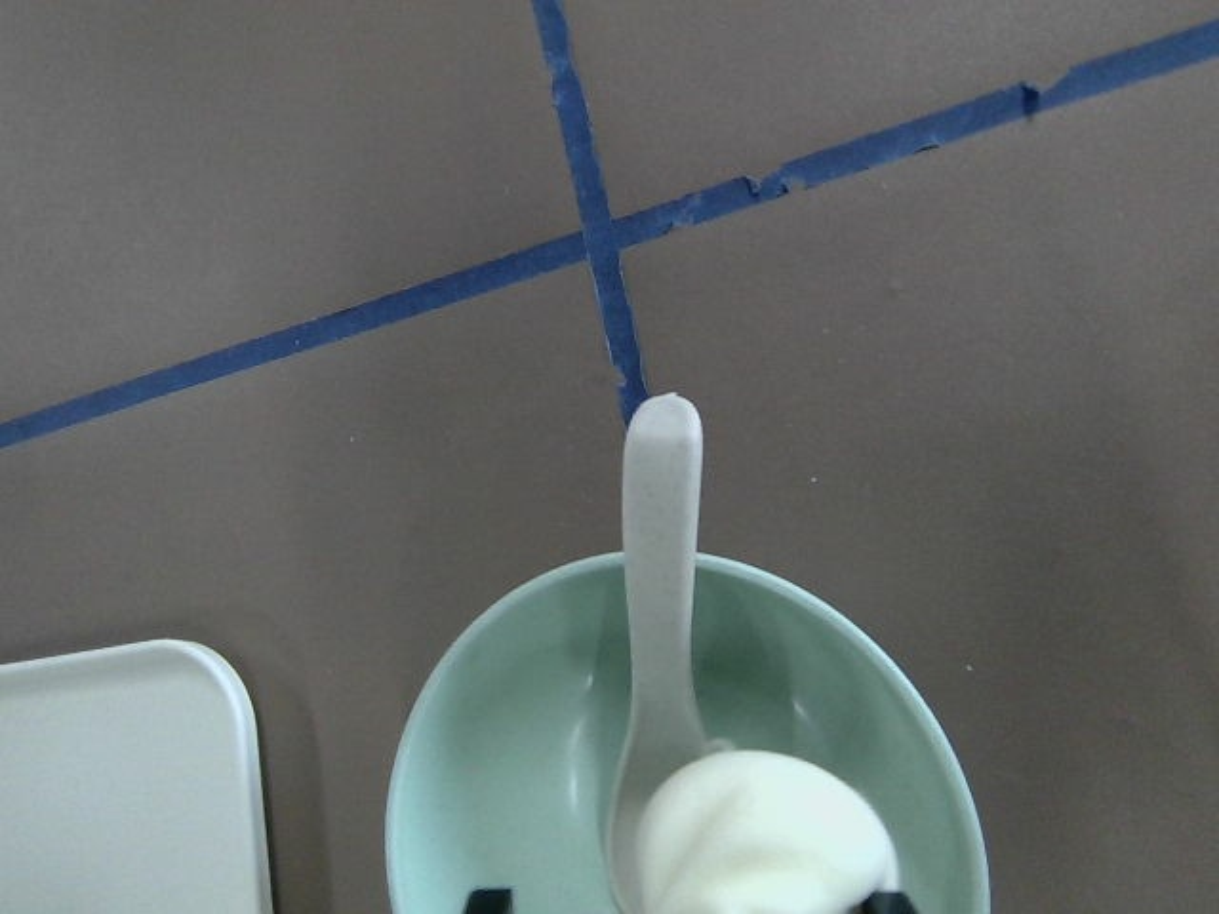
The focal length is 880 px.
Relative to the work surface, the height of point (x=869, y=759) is 1.6 centimeters.
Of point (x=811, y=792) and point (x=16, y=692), point (x=811, y=792) is higher.
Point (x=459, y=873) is 3.8 centimeters above the work surface.
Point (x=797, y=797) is 4.2 centimeters above the work surface.
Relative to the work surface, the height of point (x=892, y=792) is 1.9 centimeters.
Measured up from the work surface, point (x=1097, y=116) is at 0.0 centimeters.
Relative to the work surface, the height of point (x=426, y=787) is 4.9 centimeters.
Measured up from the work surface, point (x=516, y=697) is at 3.3 centimeters.
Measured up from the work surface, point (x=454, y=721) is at 4.8 centimeters.
